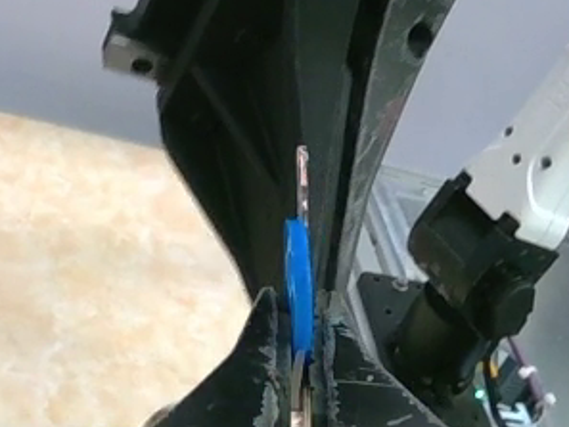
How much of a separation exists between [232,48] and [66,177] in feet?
1.495

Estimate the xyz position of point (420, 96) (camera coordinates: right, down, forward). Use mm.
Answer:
(144, -124, 790)

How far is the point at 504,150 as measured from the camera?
0.468m

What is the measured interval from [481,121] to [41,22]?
465 millimetres

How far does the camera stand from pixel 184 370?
48.5cm

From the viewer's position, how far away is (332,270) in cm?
17.4

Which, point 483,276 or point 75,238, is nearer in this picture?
point 483,276

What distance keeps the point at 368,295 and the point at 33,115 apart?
376 millimetres

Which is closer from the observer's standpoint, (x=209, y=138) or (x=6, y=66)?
(x=209, y=138)

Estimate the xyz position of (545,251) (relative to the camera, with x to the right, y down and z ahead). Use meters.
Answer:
(0.165, 0.024, 0.471)

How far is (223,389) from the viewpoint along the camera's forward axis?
0.094 meters

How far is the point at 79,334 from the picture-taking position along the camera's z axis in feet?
1.570

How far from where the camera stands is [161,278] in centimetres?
55.3

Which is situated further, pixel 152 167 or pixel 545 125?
pixel 152 167

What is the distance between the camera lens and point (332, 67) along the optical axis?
17.1 cm

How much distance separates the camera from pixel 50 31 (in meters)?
0.694

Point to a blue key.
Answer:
(295, 278)

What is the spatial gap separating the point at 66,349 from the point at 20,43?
1.157ft
